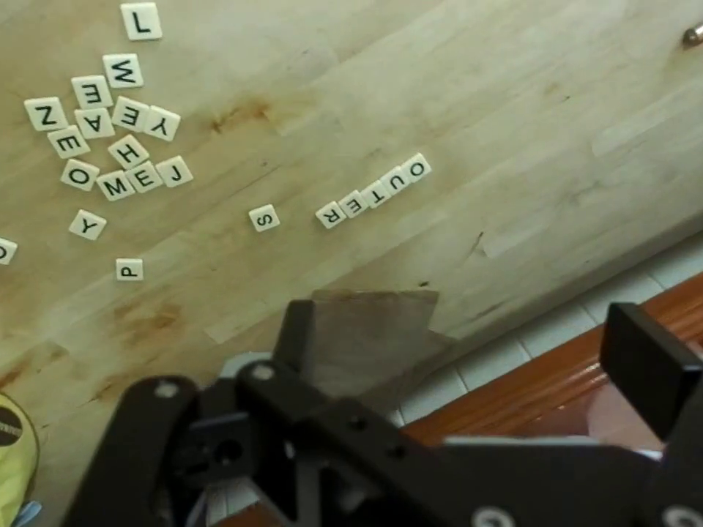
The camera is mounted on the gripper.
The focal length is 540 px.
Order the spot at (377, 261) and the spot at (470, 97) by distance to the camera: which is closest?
the spot at (470, 97)
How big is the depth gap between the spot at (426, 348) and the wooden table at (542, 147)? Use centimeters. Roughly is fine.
11 centimetres
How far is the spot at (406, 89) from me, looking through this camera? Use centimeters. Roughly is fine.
38 centimetres
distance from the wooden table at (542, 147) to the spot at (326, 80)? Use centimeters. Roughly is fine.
19 centimetres
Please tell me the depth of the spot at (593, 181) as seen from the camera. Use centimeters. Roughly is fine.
47 centimetres
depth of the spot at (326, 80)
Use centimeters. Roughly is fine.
36 centimetres
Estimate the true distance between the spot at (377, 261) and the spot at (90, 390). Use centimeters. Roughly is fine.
28 centimetres
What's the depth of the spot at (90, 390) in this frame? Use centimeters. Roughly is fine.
48 centimetres
